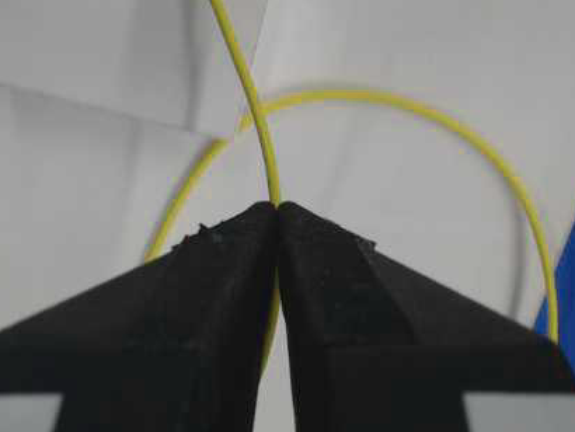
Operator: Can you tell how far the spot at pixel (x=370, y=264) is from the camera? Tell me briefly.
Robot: It's roughly 114 mm from the lens.
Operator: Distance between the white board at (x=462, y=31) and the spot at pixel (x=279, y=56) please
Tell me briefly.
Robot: Around 42 mm, point to point.
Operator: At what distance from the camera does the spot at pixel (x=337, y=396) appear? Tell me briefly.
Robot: That's 72 mm.
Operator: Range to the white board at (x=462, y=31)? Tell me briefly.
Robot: Roughly 203 mm.
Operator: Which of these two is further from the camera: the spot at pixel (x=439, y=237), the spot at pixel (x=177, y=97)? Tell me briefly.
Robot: The spot at pixel (x=439, y=237), I'd say.
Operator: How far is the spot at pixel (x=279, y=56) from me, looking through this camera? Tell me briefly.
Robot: The depth is 204 mm.
